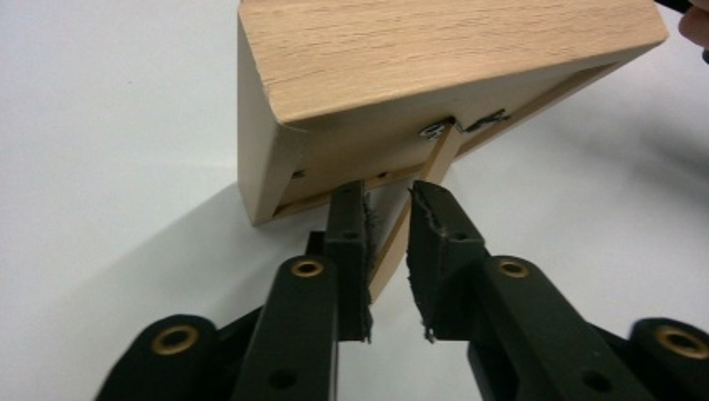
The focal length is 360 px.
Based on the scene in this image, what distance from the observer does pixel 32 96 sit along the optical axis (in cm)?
20.4

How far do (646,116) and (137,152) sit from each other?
35.4cm

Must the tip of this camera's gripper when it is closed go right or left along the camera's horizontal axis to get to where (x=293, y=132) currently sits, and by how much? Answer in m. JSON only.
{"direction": "left", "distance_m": 0.022}

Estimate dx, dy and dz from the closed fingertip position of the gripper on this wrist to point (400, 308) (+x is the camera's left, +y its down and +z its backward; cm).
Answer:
(-1.1, 4.1, -5.0)

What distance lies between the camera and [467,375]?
0.498ft

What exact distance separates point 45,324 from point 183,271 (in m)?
0.051

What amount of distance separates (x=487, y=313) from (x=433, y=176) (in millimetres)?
72

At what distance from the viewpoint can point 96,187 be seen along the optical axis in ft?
0.580

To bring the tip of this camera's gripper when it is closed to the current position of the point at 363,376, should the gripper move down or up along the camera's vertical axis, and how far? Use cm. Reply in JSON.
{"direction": "down", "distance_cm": 6.4}

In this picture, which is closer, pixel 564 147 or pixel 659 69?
pixel 564 147

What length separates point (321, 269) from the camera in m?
0.072

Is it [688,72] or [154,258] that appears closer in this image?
[154,258]

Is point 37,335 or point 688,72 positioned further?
point 688,72

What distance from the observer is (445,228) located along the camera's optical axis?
80mm

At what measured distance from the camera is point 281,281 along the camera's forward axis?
0.069 metres

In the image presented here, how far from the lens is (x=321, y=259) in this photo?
7.5 centimetres

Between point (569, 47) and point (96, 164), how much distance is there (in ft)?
0.687

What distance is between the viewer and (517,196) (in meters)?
0.212

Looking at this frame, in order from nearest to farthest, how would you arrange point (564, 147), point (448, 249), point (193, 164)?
point (448, 249) → point (193, 164) → point (564, 147)

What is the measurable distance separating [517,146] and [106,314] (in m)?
0.241

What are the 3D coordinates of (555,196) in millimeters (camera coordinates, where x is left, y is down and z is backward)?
(-121, -3, -217)

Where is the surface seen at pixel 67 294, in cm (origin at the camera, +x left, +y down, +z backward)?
(11.8, 3.9, -14.7)

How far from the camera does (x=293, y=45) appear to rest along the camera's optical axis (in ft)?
0.227

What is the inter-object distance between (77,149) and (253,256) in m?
0.112

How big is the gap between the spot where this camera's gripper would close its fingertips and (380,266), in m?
0.030

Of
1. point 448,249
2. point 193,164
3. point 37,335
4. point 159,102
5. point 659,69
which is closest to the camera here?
point 448,249

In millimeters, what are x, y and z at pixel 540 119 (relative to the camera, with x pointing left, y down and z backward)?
(-132, -58, -257)
